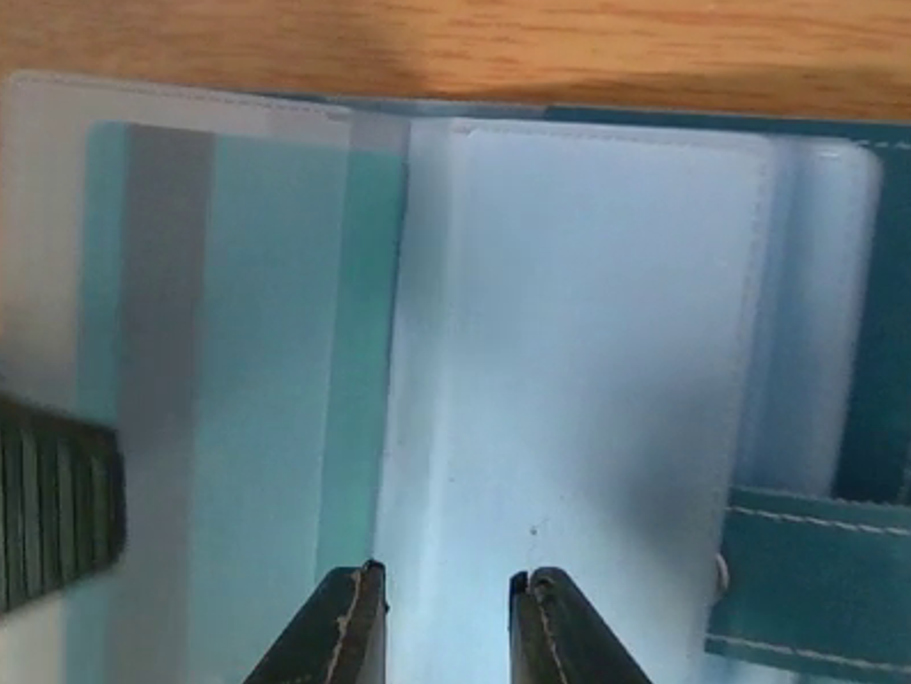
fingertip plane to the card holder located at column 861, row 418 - 2.4 centimeters
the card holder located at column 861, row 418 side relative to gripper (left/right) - Right
